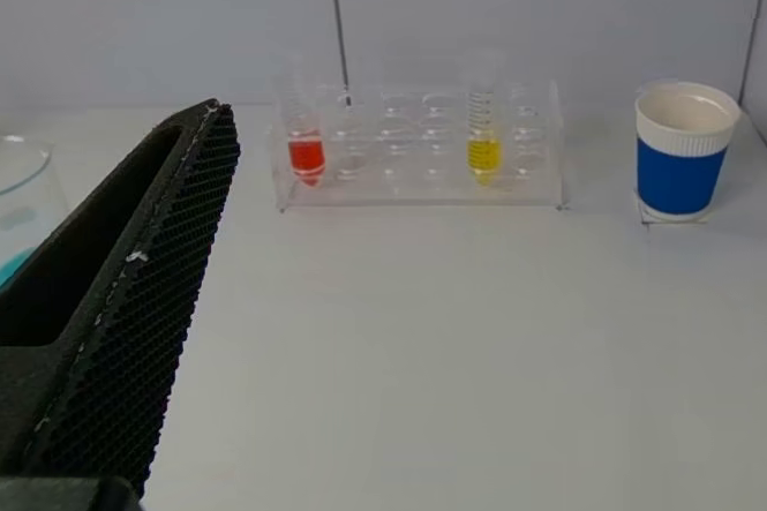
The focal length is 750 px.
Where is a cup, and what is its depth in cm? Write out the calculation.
Position in the image: (684, 111)
Opposite edges: (687, 82), (687, 219)
Size in the image = 219 - 82 = 137 px
Physical size ~ 10.8 cm
Depth = focal length * physical size / size in the image = 750 * 10.8 / 137 = 59.1 cm
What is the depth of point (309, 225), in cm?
60.6
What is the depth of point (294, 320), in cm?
51.8
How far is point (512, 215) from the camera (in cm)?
61.1
